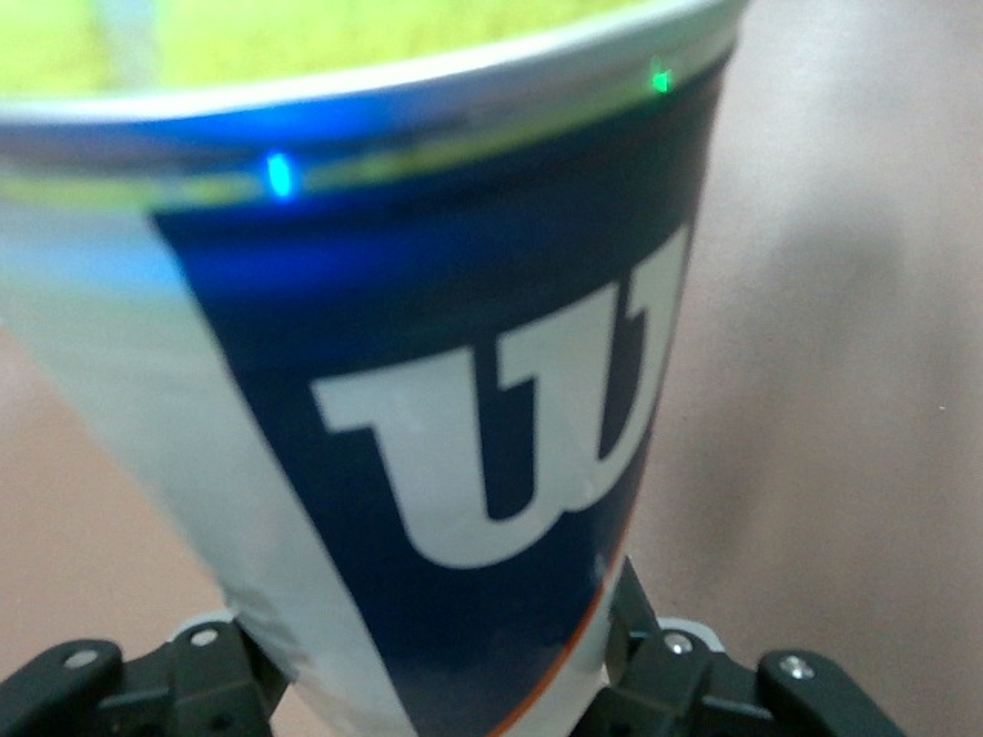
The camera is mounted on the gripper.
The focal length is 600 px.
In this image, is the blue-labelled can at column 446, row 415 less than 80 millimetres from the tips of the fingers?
No.

